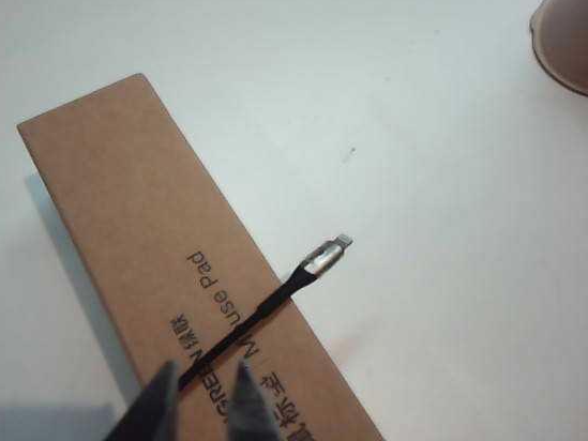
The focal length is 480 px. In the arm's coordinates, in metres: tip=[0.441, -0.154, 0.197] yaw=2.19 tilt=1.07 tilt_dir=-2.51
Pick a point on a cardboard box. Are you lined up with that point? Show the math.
Cardboard box: at (179, 272)
Where the gripper would land, going straight down: (231, 432)
Offset right in the image ≈ -0.023 m
Offset up in the image ≈ 0.057 m
Image right, in the arm's axes = (cos(yaw), sin(yaw)) = (cos(2.19), sin(2.19)) = (-0.580, 0.814)
Image up, in the arm's axes = (-sin(yaw), cos(yaw)) = (-0.814, -0.580)
Move = offset right × image right + offset up × image up = -0.023 × (-0.580, 0.814) + 0.057 × (-0.814, -0.580) = (-0.033, -0.052) m
New position = tip + move = (0.441, -0.154) + (-0.033, -0.052) = (0.408, -0.206) m
Distance to move = √((-0.033)² + (-0.052)²) = 0.062 m
Lined up (within 0.02 m)? 0.062 ≥ 0.02, so no
